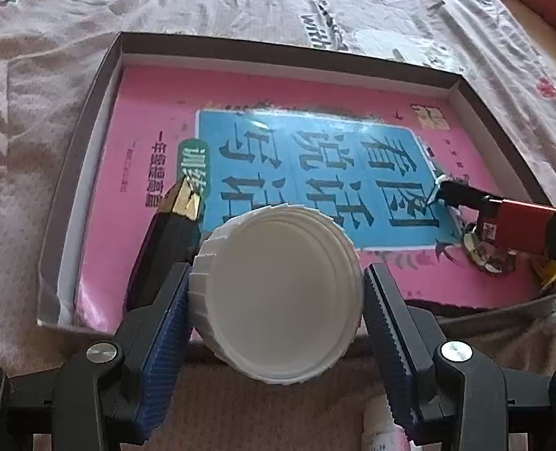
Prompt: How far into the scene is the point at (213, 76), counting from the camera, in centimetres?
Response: About 29.6 cm

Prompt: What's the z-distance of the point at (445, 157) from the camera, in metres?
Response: About 0.301 m

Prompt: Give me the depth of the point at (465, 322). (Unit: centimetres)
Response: About 17.9 cm

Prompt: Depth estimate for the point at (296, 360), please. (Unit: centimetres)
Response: About 10.6 cm

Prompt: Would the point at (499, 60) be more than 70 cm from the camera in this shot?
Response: No

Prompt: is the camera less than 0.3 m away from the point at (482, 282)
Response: Yes

